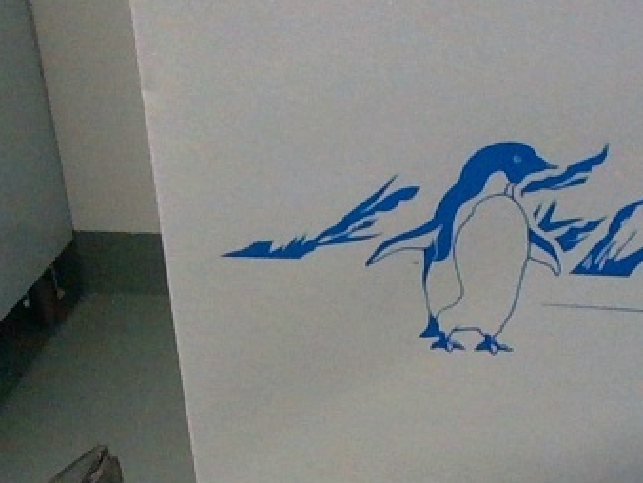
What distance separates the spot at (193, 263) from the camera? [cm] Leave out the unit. 44.9
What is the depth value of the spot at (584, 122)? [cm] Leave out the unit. 37.7
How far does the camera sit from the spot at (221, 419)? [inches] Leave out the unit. 19.5
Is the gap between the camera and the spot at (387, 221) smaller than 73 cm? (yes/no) Yes.
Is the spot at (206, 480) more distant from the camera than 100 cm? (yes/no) No.
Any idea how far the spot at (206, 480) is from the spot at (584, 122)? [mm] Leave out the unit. 343
